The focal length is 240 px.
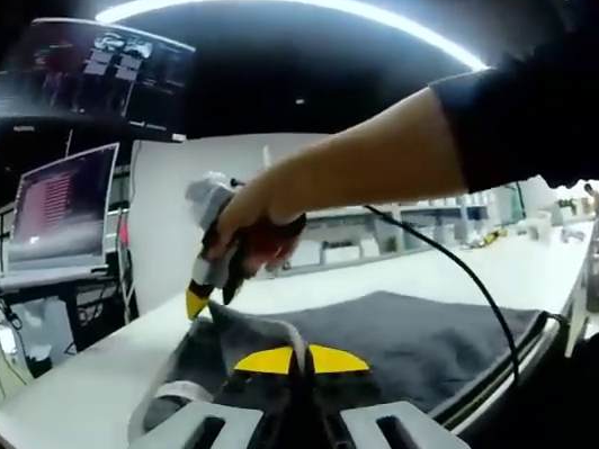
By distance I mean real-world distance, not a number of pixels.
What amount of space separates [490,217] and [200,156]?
5.319 metres

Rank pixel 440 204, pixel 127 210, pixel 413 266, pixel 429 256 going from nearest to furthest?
pixel 413 266
pixel 429 256
pixel 127 210
pixel 440 204

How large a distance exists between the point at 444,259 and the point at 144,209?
2.990 m

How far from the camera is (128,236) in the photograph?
2338 millimetres

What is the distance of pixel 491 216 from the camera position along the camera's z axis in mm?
3790

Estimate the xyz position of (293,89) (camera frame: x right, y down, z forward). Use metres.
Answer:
(-0.069, -1.619, 2.540)

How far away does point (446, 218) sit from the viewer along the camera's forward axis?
3.837 m

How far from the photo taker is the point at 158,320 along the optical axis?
450 mm

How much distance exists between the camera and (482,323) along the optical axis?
0.183m

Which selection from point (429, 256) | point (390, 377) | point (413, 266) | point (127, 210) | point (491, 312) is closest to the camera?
point (390, 377)

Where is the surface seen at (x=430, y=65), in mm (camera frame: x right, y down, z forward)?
(1646, -2042, 2192)

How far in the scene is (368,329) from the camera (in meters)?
0.268

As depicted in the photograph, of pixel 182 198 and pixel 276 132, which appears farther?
pixel 276 132

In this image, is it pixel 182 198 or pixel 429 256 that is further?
pixel 182 198

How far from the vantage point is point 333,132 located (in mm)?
3471

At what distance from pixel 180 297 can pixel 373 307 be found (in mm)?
760

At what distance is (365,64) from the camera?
88.61 inches

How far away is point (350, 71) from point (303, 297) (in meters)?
2.722

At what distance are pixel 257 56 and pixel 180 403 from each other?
265.9 centimetres

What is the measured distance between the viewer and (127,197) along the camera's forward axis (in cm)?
242.1

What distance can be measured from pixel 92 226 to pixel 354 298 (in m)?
0.524

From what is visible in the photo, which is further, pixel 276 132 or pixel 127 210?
pixel 276 132

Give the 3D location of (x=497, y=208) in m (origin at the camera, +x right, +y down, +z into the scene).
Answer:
(4.323, -0.440, 3.914)
